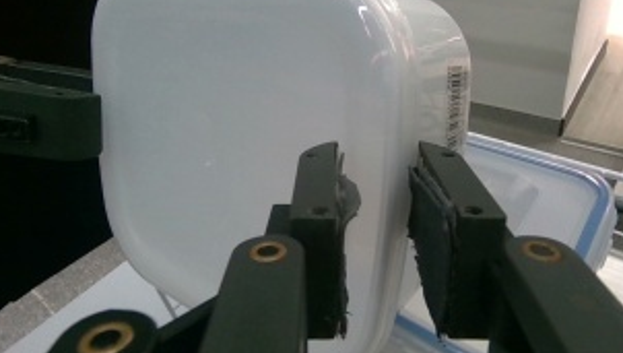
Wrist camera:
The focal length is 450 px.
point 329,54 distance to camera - 108 millimetres
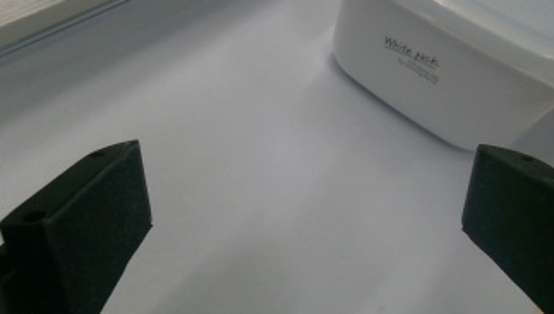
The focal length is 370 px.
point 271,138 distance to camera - 176 millimetres
